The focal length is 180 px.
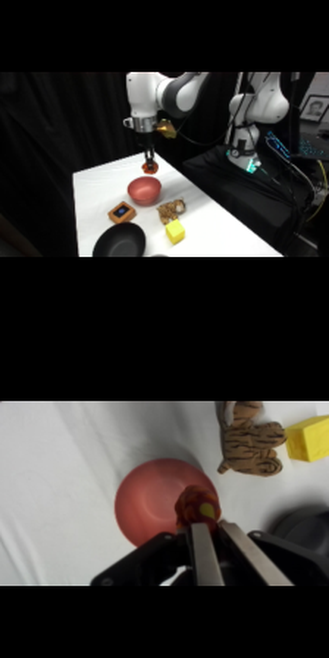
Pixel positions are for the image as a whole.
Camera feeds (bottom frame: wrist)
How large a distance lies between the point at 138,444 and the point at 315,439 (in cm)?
28.0

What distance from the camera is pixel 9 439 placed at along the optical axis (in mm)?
320

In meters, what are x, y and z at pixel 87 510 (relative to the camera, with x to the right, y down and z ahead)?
(-0.157, 0.030, 0.360)

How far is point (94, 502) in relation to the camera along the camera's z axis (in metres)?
0.355

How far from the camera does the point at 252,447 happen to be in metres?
0.265

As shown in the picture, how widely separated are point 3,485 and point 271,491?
519 millimetres

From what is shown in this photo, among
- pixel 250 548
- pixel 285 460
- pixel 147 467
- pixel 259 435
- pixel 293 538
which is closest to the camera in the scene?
pixel 250 548

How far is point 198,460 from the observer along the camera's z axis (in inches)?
12.93

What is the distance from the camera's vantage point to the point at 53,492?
0.348 metres

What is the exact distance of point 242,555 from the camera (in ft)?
0.283

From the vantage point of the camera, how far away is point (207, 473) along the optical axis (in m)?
0.336

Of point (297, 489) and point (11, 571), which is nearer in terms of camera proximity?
point (297, 489)

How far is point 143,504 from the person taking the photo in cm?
35.0

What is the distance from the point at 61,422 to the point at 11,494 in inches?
7.06

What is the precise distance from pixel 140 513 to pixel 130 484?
2.80 inches

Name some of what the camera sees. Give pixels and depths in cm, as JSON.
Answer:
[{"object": "pink bowl", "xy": [155, 508], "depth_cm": 35.5}, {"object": "striped tiger toy", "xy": [247, 441], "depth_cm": 26.4}, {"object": "red ball", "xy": [197, 507], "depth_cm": 13.9}, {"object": "yellow cube", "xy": [309, 438], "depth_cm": 26.9}]

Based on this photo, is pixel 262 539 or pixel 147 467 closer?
pixel 262 539

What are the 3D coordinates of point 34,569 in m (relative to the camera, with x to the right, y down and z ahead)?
(-0.294, 0.166, 0.400)
